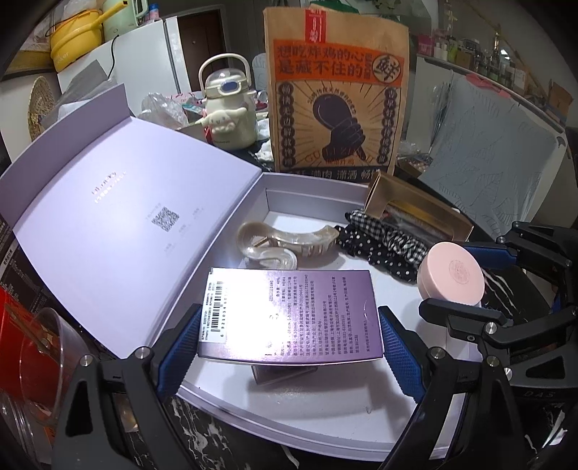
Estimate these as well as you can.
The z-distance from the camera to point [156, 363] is 0.06 metres.
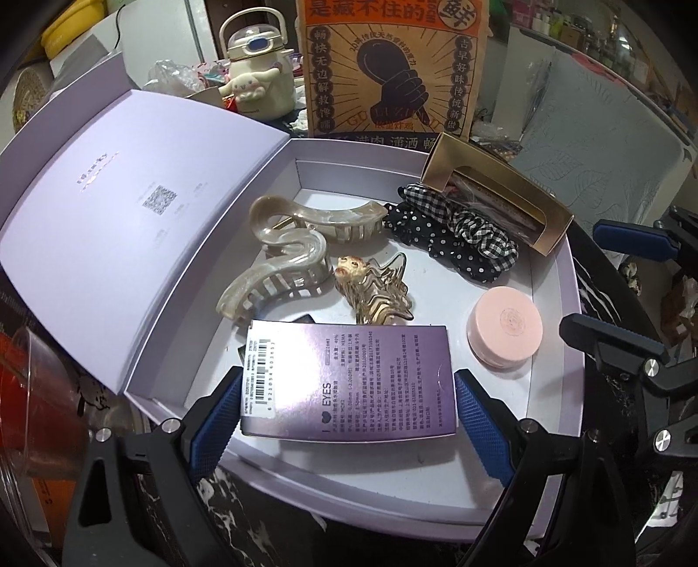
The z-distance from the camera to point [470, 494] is 0.11 metres.
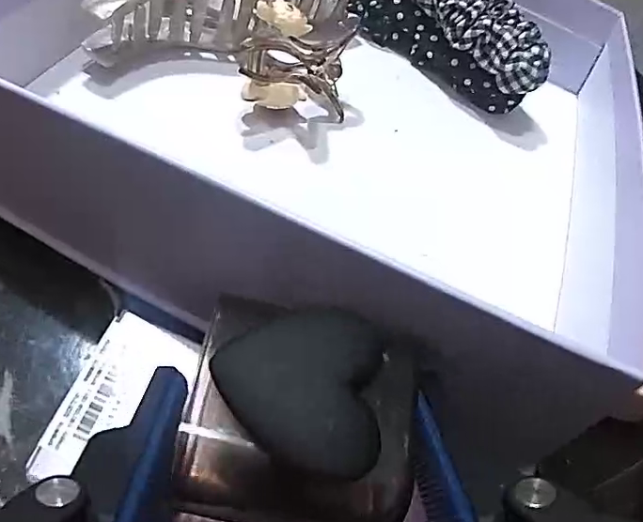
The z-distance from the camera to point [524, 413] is 0.13 metres.
